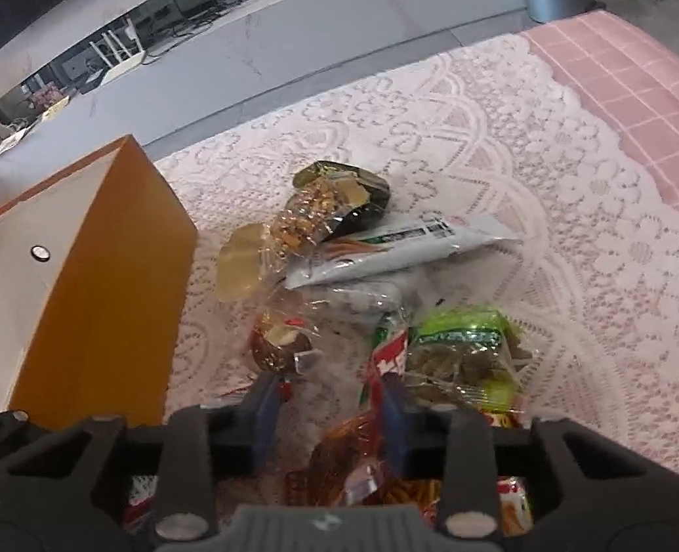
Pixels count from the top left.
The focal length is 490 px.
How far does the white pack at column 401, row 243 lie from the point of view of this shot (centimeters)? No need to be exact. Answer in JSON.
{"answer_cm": 29}

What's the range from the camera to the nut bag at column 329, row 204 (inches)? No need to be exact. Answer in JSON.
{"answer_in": 12}

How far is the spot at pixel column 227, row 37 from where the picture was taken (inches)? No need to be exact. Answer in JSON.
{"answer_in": 61}

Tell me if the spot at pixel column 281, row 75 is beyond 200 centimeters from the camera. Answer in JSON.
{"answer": false}

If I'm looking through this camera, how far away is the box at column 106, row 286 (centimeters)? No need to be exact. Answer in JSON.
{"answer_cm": 30}

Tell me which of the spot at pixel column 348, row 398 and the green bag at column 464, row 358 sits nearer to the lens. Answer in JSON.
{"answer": "green bag at column 464, row 358"}

